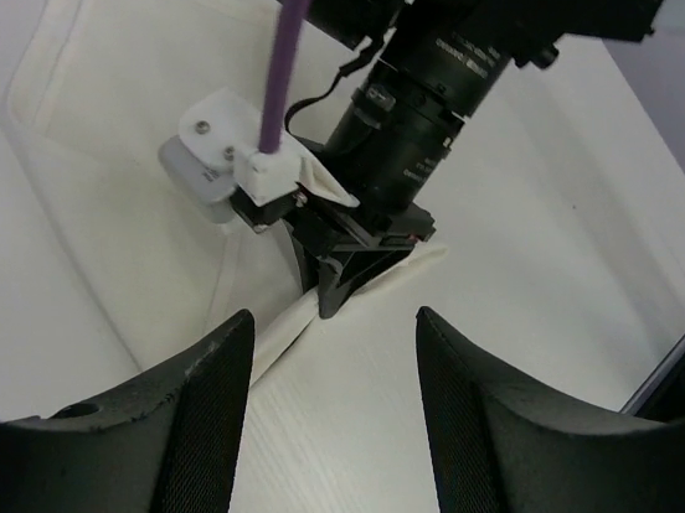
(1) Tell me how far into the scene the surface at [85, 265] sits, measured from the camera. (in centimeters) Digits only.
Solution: 28.9
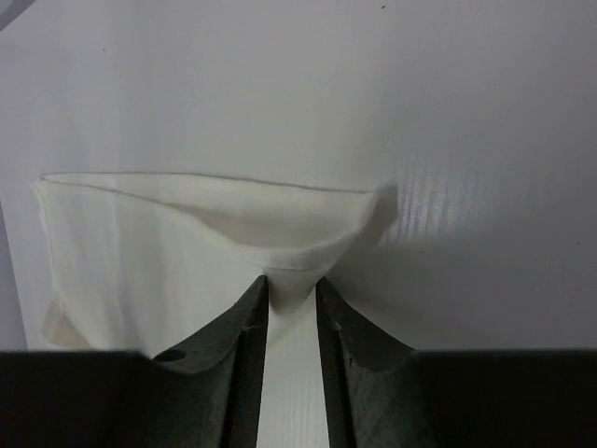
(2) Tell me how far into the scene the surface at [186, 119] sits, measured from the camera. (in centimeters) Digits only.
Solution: 20.5
